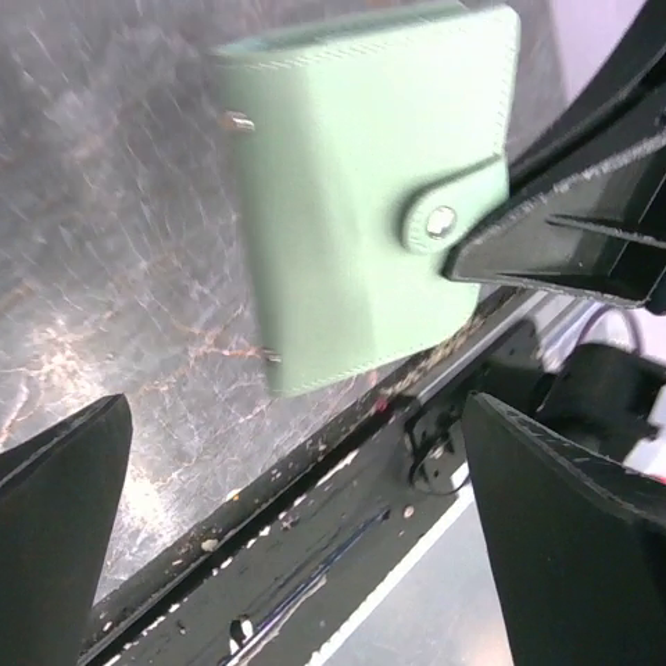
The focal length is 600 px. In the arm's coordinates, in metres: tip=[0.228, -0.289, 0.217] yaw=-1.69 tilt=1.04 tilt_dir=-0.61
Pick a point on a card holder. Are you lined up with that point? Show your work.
Card holder: at (365, 97)
Spot straight below the gripper: (49, 366)
Error right in the image ≈ 0.014 m
Error up in the image ≈ 0.077 m
Image right, in the arm's axes = (cos(yaw), sin(yaw)) = (cos(-1.69), sin(-1.69)) = (-0.119, -0.993)
Image up, in the arm's axes = (-sin(yaw), cos(yaw)) = (0.993, -0.119)
Move = error right × image right + error up × image up = 0.014 × (-0.119, -0.993) + 0.077 × (0.993, -0.119) = (0.075, -0.023) m
New position = tip + move = (0.228, -0.289) + (0.075, -0.023) = (0.303, -0.312) m
Length of the move = √(0.075² + (-0.023)²) = 0.078 m
Lined up (within 0.02 m)? 0.078 ≥ 0.02, so no
